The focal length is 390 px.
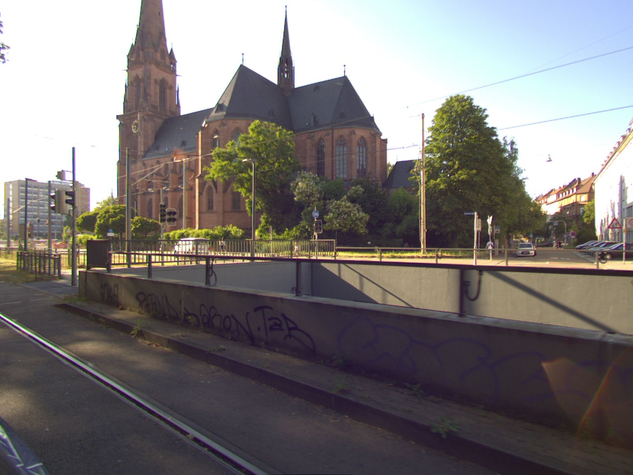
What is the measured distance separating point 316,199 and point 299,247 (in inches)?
233

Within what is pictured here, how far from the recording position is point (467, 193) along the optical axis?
3771 cm

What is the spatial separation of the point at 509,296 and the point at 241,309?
782 cm

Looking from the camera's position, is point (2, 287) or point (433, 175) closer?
point (2, 287)

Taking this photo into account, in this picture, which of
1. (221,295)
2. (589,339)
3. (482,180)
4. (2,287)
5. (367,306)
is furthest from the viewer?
(482,180)

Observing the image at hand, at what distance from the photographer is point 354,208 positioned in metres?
46.2

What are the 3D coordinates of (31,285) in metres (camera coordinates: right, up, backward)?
(-12.83, -2.09, -17.77)

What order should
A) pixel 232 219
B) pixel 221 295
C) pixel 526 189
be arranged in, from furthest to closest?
1. pixel 232 219
2. pixel 526 189
3. pixel 221 295

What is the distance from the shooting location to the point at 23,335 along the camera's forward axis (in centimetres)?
790

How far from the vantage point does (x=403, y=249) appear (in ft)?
151

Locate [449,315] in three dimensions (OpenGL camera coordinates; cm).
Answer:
(383, -217, -1135)

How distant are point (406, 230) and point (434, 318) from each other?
4180 centimetres

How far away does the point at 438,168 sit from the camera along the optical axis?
39.6 m

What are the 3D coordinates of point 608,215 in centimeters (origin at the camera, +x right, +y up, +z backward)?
(5525, 415, -7491)

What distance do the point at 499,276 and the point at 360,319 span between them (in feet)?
67.2

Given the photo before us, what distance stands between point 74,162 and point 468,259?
43022 mm

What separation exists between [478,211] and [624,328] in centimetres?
3141

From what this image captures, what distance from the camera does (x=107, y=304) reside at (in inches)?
320

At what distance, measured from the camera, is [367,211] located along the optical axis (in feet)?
162

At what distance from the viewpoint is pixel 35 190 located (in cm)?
2019

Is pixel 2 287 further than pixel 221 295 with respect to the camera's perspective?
Yes

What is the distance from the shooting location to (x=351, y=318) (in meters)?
13.7

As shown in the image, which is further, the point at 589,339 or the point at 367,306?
the point at 367,306
